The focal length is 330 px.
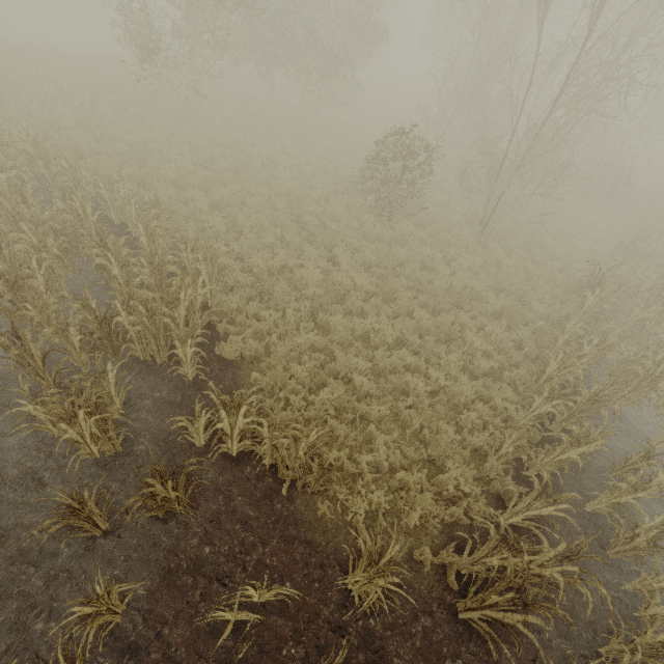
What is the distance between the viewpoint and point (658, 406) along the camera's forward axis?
29.0ft

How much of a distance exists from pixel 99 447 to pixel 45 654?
231 cm

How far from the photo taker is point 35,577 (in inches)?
165

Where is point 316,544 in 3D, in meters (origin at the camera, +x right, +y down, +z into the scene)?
(-0.23, 3.24, 5.07)

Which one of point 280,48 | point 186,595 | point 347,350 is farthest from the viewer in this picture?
point 280,48

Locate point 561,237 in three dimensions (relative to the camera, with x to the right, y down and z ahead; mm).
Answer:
(10534, -4352, 15219)

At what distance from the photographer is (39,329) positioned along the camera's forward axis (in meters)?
6.21

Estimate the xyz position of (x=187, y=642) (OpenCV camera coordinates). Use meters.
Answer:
(-1.77, 3.81, 4.07)

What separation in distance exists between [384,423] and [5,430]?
6474 millimetres

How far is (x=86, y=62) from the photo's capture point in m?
18.5

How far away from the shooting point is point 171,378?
6.54 m

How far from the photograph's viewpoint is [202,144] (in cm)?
1445

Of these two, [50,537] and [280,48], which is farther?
[280,48]

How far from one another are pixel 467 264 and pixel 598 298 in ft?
12.6

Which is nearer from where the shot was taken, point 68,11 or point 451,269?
point 451,269

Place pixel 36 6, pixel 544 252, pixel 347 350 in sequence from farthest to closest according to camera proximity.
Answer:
pixel 36 6
pixel 544 252
pixel 347 350

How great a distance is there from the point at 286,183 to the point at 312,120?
1075 centimetres

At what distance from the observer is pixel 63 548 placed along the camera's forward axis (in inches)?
175

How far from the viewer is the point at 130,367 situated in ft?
21.4

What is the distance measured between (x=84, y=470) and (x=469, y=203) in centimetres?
1679

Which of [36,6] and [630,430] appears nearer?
[630,430]

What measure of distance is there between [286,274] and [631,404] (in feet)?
31.5

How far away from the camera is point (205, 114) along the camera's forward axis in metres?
17.2
